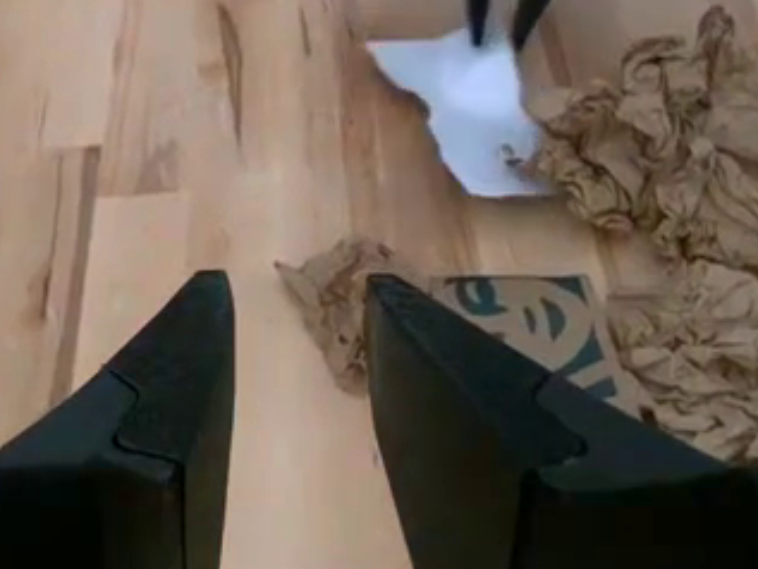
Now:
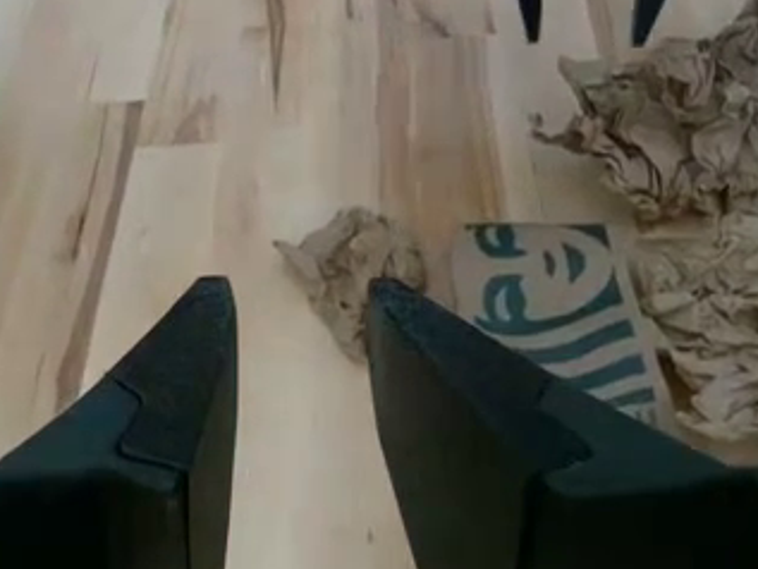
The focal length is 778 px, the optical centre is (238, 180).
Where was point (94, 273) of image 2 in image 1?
[65, 339]
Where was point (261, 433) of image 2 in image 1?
[256, 505]
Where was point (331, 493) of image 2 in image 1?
[331, 564]
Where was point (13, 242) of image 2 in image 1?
out of view
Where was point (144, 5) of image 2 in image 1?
[91, 39]
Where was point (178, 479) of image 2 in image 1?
on the gripper
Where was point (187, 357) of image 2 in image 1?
on the gripper
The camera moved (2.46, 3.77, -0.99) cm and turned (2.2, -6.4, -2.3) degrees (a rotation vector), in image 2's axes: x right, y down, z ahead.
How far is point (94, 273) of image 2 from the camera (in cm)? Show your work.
Match in image 1: (65, 339)
Lens distortion: small
Corrected for the turn = (65, 339) rotated by (-2.2, 6.4, 2.3) degrees = (147, 362)
Disparity in y = 362 − 273 = 89 px
Pixels from centre = 362 − 180 = 182 px
Depth = (focal length × move down − pixels from centre × move ahead) / disparity = (778 × 3.77 − 182 × (-0.99)) / 89 = (2933.06 − (-180.18)) / 89 = 3113.24 / 89 = 35.0 cm
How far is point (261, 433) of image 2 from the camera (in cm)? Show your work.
Match in image 1: (256, 505)
Lens distortion: small
Corrected for the turn = (256, 505) rotated by (-2.2, 6.4, 2.3) degrees = (331, 546)
Disparity in y = 546 − 433 = 113 px
Pixels from centre = 546 − 180 = 366 px
Depth = (focal length × move down − pixels from centre × move ahead) / disparity = (778 × 3.77 − 366 × (-0.99)) / 113 = (2933.06 − (-362.34)) / 113 = 3295.4 / 113 = 29.2 cm
